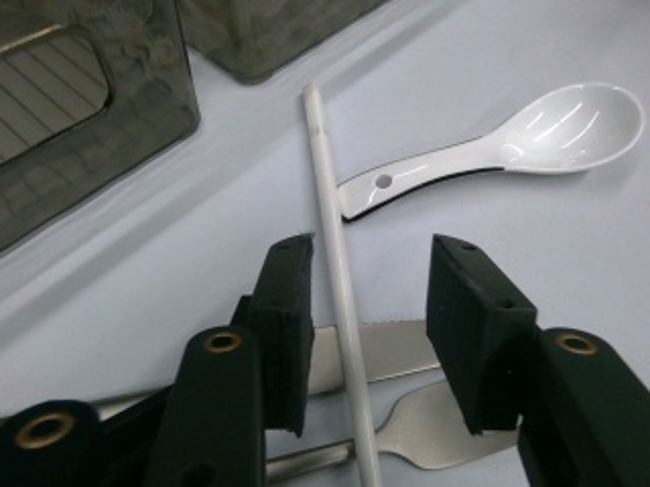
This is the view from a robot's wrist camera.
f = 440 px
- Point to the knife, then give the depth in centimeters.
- (391, 352), 14.5 cm
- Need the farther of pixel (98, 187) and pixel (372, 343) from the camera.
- pixel (98, 187)
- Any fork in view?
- yes
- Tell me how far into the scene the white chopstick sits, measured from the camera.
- 15.9 cm
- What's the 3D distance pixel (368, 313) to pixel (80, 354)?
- 9.5 cm
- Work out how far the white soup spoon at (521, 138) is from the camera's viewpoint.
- 18.5 cm
